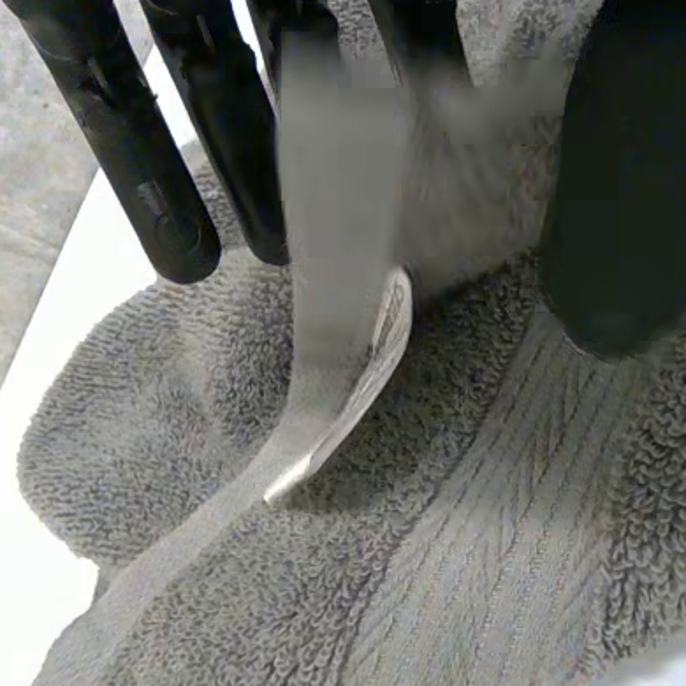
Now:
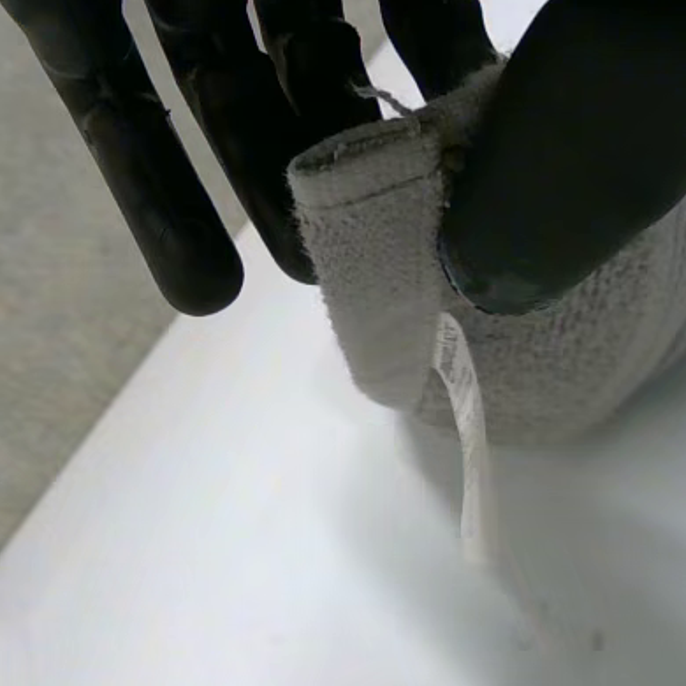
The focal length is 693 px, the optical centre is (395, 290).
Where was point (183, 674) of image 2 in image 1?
out of view
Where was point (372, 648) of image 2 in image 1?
out of view
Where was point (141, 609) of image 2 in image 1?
out of view
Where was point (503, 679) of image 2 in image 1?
out of view
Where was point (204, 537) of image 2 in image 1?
out of view
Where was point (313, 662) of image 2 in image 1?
out of view
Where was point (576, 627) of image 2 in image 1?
out of view
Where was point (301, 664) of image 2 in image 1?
out of view
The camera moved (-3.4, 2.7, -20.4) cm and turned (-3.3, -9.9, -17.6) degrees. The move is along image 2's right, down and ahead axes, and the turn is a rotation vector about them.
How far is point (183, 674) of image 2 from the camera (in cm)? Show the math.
In image 1: out of view, so can't triangulate
Depth ≈ 36.7 cm
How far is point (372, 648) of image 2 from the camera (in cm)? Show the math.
In image 1: out of view, so can't triangulate
Depth ≈ 29.1 cm
